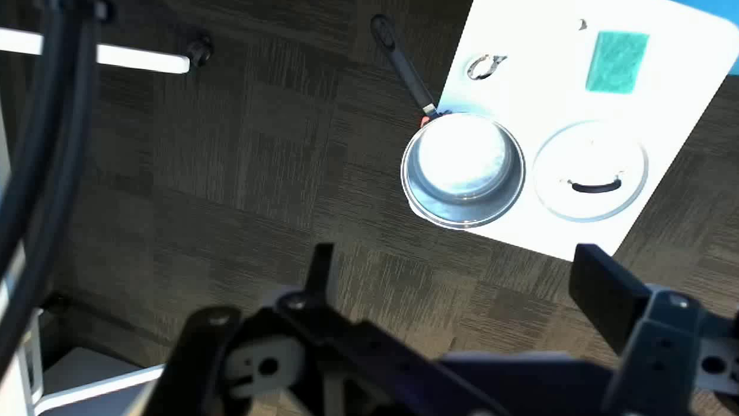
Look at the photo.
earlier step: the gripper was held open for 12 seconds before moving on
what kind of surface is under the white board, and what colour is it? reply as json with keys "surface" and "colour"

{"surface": "carpeted floor", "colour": "dark greyish brown"}

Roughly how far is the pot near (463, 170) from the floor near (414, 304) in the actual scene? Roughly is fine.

That's roughly 3 feet.

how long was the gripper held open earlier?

12 seconds

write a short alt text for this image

wrist camera view of a metal pot, a lid and a green square by a white surface.

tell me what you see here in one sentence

a gripper's black fingers are in the foreground, with a metal pot with a dark handle, a round lid and a green square item on or by a white surface above a dark patterned floor.

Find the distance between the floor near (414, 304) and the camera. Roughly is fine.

Depth: 5 feet.

